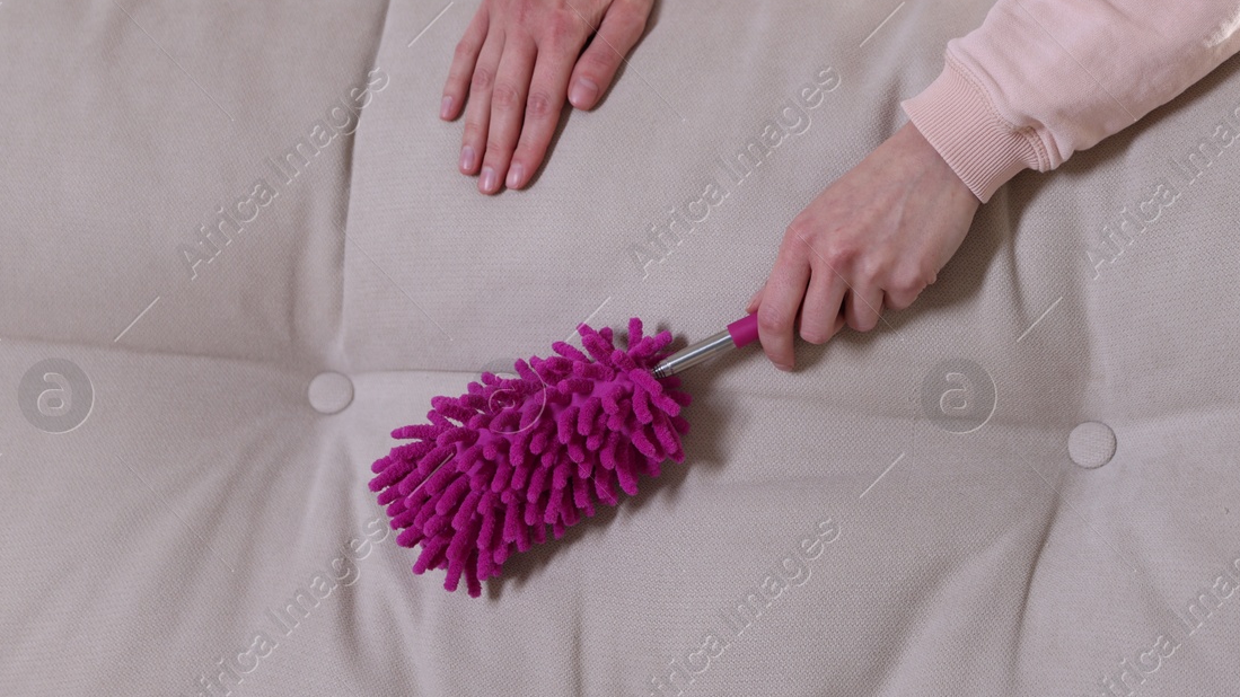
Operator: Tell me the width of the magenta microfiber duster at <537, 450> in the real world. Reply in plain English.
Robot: roughly 3.5in
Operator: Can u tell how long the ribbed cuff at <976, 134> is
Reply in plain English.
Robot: That's around 3.2in.
